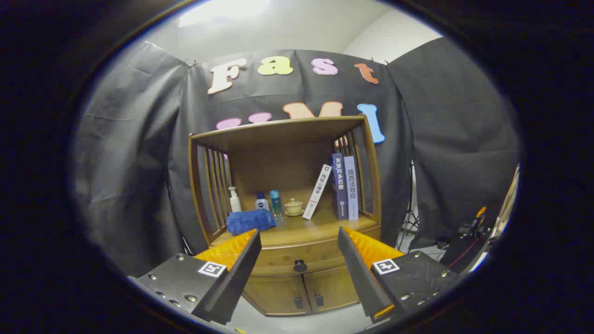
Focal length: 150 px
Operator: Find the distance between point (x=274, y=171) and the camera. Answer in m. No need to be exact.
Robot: 0.73
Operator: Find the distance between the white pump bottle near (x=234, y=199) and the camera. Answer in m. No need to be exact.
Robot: 0.61
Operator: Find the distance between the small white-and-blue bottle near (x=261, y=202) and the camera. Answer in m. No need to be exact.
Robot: 0.66
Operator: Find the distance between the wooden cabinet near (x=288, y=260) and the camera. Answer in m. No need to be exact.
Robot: 0.36
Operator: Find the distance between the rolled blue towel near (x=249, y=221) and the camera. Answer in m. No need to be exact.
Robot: 0.48
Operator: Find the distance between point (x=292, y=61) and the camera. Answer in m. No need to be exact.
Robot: 0.82
